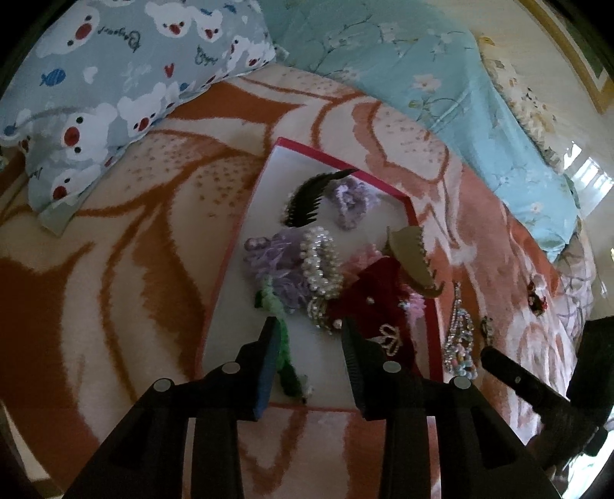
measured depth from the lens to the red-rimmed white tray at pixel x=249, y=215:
22 centimeters.
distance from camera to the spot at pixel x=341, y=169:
30 centimeters.
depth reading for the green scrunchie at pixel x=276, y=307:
16 centimeters.
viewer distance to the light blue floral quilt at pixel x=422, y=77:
36 centimeters.
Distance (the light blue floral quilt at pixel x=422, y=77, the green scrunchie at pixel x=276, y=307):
55 centimeters.
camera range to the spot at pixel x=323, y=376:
17 centimeters.
